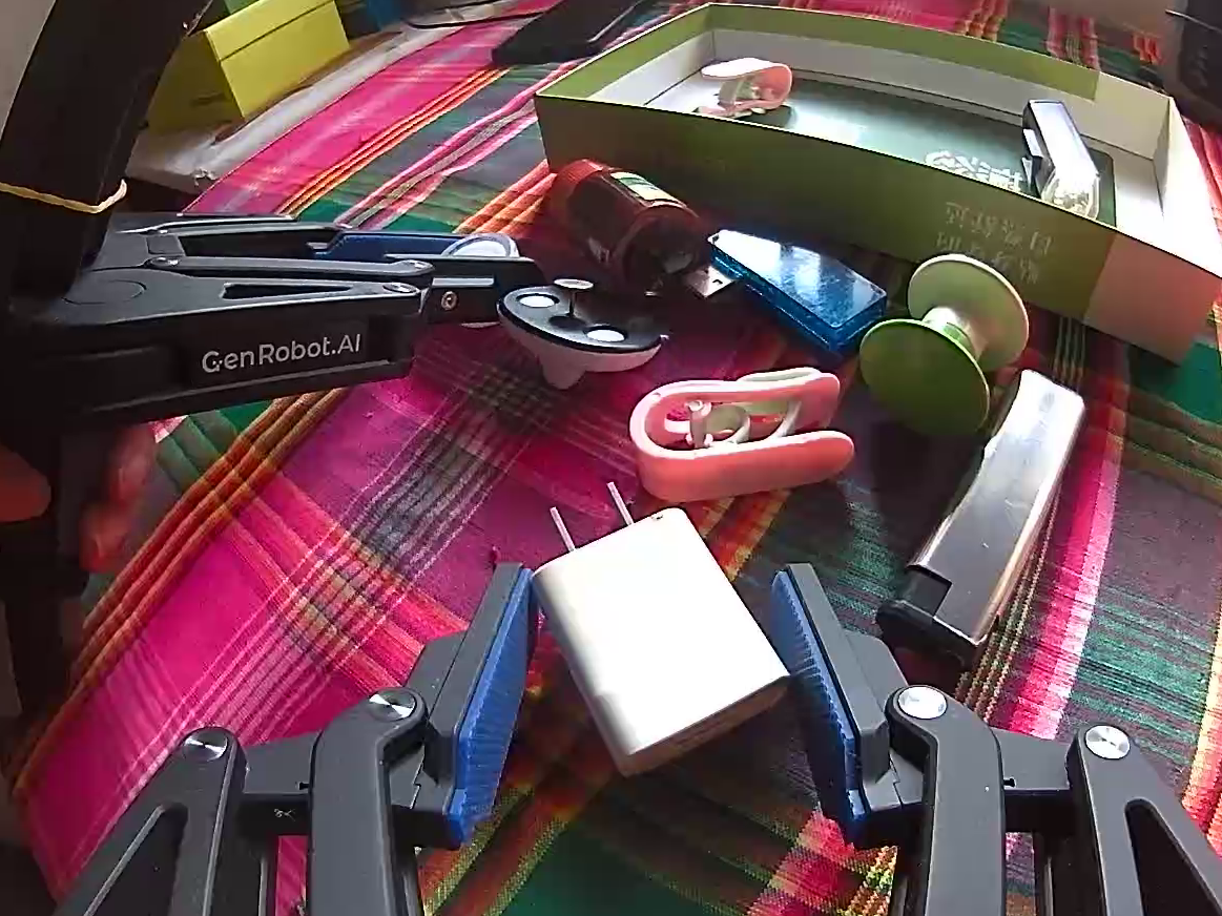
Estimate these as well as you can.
Prompt: 2.6 inches wide hole, the charger at <661, 643> pass or not
(Y/N)
Response: Y

Prompt: What distance separates the green-based spool at <929, 369> from the camera? No need to be exact.
Response: Approximately 5 inches

Prompt: What's the length of the vector from the charger at <661, 643> to the green-based spool at <929, 369>? No need to be exact.
Response: Approximately 3 inches

